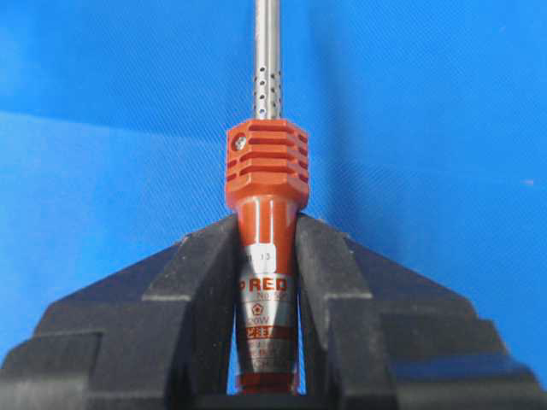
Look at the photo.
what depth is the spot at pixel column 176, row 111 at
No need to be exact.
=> Roughly 8 in.
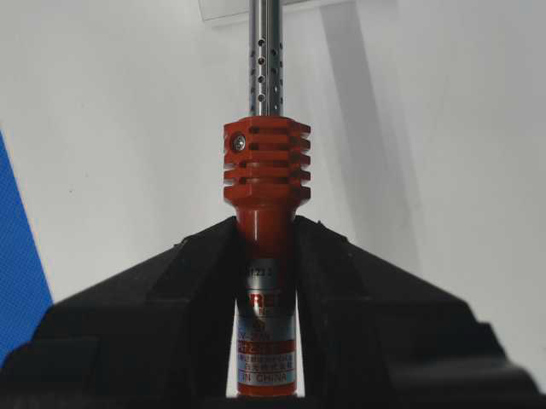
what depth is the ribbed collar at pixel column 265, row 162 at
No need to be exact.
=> Roughly 6 in.
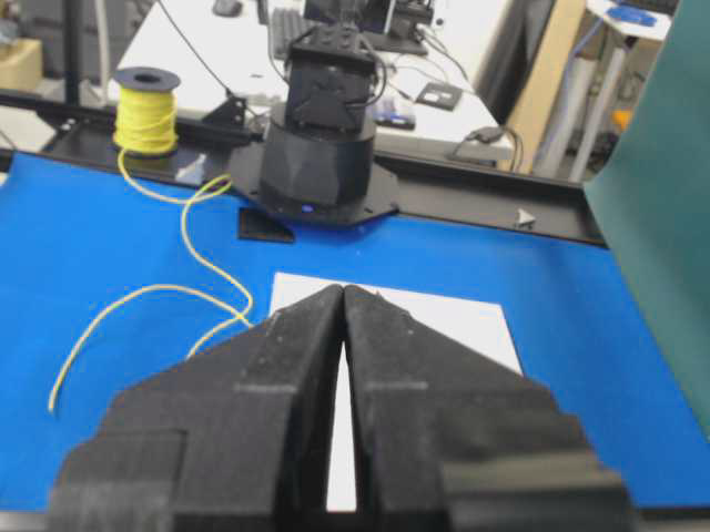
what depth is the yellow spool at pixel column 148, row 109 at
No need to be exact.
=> Roughly 32 in.
